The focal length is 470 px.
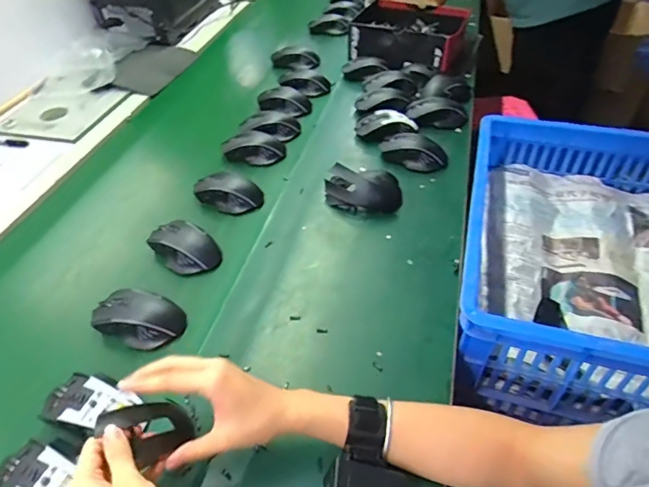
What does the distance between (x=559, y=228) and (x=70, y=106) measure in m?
1.007

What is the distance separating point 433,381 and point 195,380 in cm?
26.7

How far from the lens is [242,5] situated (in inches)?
54.10

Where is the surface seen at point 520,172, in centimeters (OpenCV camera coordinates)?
(35.7, -12.9, 84.9)

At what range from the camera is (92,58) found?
1.096m

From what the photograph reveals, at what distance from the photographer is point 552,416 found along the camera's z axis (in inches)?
24.14

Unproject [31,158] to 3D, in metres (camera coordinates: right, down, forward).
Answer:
(-0.550, -0.159, 0.877)

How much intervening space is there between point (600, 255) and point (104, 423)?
705mm

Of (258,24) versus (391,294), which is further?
(258,24)

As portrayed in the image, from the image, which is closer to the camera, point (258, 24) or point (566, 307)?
point (566, 307)

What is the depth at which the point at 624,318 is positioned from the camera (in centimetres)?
65.4

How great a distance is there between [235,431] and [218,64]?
0.983 metres

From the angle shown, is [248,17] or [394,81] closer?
[394,81]

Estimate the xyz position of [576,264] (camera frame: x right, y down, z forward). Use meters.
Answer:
(0.389, 0.032, 0.721)

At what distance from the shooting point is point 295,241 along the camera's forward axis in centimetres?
70.4

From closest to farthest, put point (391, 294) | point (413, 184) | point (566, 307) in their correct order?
point (391, 294), point (566, 307), point (413, 184)

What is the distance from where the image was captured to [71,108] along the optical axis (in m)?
1.014

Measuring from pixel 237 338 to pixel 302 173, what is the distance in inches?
13.21

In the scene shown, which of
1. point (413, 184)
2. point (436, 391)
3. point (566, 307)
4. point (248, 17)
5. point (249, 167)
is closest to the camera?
point (436, 391)

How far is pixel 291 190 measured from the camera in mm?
777

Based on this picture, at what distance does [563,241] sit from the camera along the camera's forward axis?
29.48 inches

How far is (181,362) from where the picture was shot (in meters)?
0.425

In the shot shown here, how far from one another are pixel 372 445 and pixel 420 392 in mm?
113
